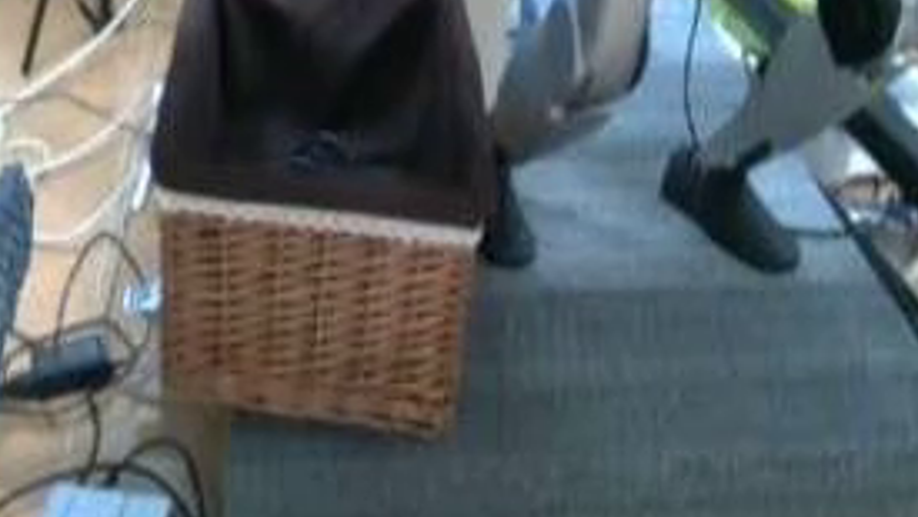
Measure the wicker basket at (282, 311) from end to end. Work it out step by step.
Actual size: about 28.7 cm
Edge pixels: (165, 297), (460, 334)
Size in pixels = sqrt((460 - 165)^2 + (334 - 297)^2) = 297 px
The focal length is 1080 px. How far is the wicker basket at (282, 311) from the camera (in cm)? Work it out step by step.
Depth = focal length * actual size / size in pixels = 1080 * 28.7 / 297 = 104.4 cm
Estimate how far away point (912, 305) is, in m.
1.308
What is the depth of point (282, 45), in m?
1.358
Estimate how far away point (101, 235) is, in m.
1.585
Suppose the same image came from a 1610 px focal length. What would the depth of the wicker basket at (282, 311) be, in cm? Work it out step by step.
Depth = focal length * actual size / size in pixels = 1610 * 28.7 / 297 = 155.6 cm
